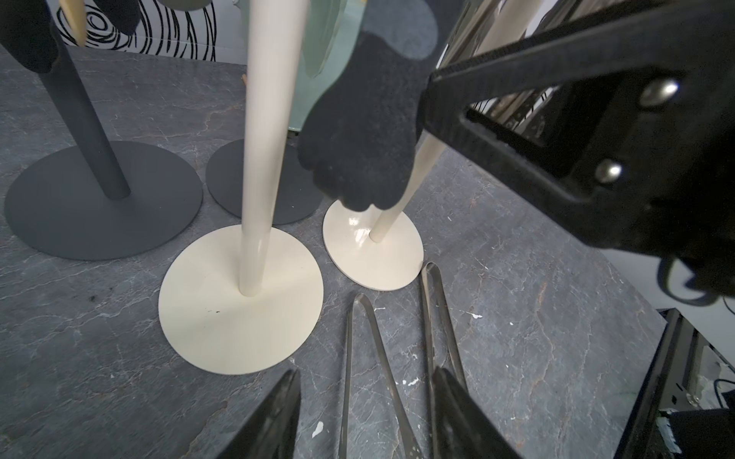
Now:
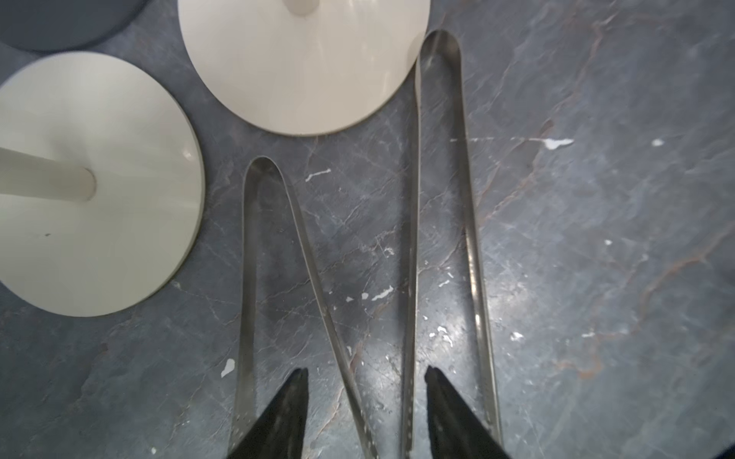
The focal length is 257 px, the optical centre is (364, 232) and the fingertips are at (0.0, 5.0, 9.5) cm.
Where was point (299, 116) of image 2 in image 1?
[372, 280]
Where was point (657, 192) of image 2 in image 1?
[518, 345]
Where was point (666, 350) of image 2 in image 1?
[547, 431]
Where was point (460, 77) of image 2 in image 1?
[441, 280]
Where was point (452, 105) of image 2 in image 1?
[435, 291]
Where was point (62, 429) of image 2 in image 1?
out of view
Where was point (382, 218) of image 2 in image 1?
[410, 337]
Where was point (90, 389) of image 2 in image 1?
[199, 445]
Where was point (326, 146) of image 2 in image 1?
[383, 296]
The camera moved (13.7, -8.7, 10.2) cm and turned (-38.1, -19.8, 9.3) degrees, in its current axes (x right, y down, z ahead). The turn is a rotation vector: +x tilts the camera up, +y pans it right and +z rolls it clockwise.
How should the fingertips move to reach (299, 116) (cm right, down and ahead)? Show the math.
Match in image 1: (372, 280)
Lens distortion: small
With the camera's turn undone = (372, 280) rotated by (38.1, 19.8, -9.3) degrees = (469, 82)
Parallax in x = 469 − 299 = 170 px
Pixels from centre = 469 − 364 = 105 px
Depth = (focal length × move right − pixels from centre × move ahead) ÷ parallax = (257 × 13.7 − 105 × 10.2) ÷ 170 = (3520.9 − 1071) ÷ 170 = 2449.9 ÷ 170 = 14.4 cm
Right of the camera ≈ -3.7 cm
Down from the camera ≈ -6.1 cm
Offset = (right, down, depth) − fingertips = (-3.7, -6.1, 14.4) − (0.0, 5.0, 9.5) = (-3.7, -11.1, 4.9) cm
Between the fingers? no
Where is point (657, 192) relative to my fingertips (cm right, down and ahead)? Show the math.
Match in image 1: (518, 345)
Lens distortion: small, but non-square pixels can throw off triangulation
Depth ≈ 14.3 cm
Right of the camera = (x − centre x) × depth ÷ focal length = (657 − 364) × 14.3 ÷ 257 = 16.3 cm
Down from the camera = (y − centre y) × depth ÷ focal length = (192 − 232) × 14.3 ÷ 257 = -2.2 cm
Offset = (right, down, depth) − fingertips = (16.3, -2.2, 14.3) − (0.0, 5.0, 9.5) = (16.3, -7.2, 4.8) cm
Between the fingers? no
